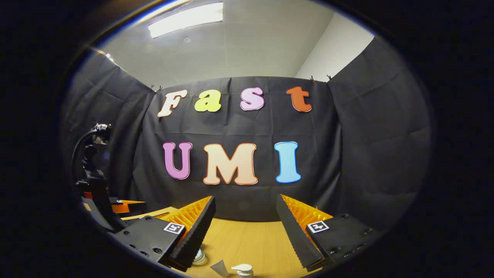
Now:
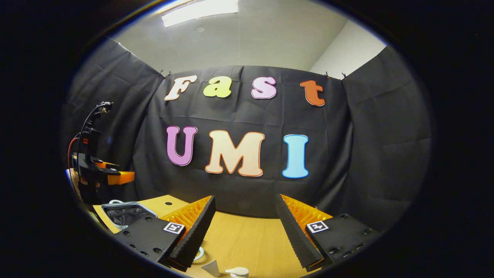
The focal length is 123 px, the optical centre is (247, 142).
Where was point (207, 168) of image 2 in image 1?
[205, 180]
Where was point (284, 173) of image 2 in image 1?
[277, 179]
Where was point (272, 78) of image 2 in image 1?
[259, 88]
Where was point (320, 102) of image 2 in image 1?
[306, 108]
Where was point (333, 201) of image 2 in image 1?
[329, 202]
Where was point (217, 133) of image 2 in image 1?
[211, 147]
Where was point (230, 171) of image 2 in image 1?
[227, 181]
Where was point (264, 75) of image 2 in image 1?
[251, 86]
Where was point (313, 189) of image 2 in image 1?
[307, 192]
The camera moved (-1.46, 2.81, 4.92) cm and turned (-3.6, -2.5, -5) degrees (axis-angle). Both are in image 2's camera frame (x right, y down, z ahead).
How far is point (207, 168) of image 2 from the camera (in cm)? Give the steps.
Match in image 1: (205, 180)
Lens distortion: too large to triangulate
Estimated depth ≈ 71.8 cm
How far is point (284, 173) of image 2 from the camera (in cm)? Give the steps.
Match in image 1: (277, 179)
Lens distortion: too large to triangulate
Estimated depth ≈ 68.7 cm
